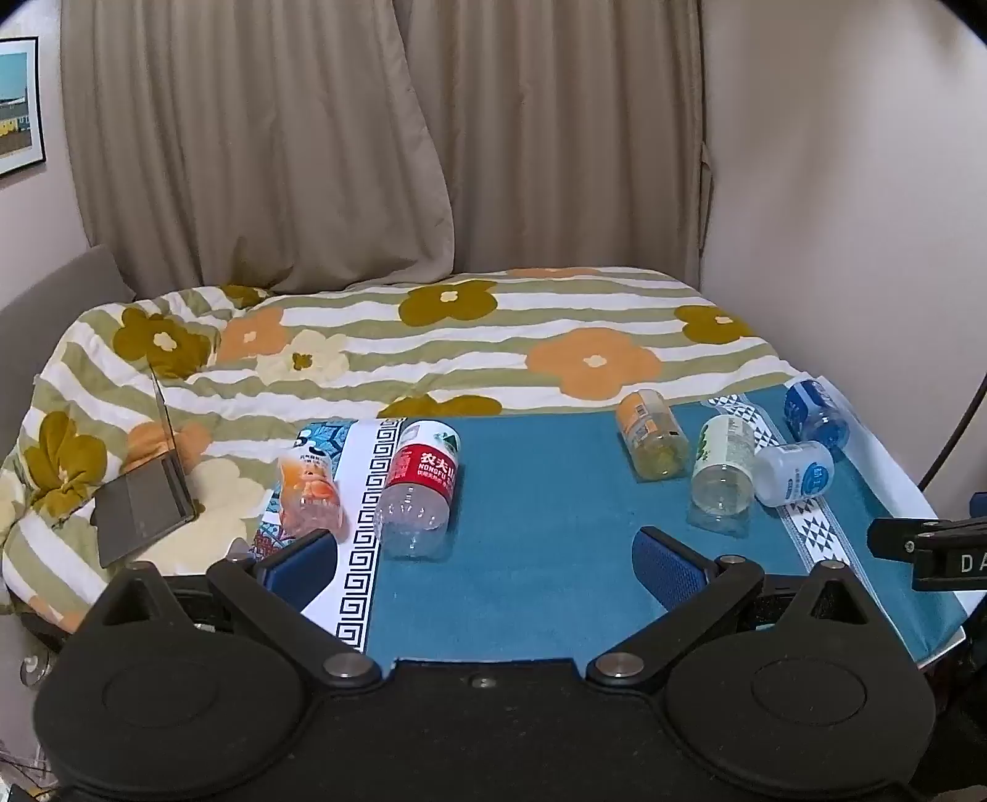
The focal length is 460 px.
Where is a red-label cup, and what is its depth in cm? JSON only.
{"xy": [419, 488], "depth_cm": 37.3}
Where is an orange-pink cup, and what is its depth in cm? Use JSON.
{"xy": [310, 488], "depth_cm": 37.6}
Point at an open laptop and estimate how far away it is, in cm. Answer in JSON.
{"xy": [149, 501], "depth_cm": 68.1}
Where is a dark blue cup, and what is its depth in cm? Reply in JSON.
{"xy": [818, 411], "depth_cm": 42.2}
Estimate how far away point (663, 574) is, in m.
0.12
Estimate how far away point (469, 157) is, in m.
1.27
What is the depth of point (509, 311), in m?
1.13
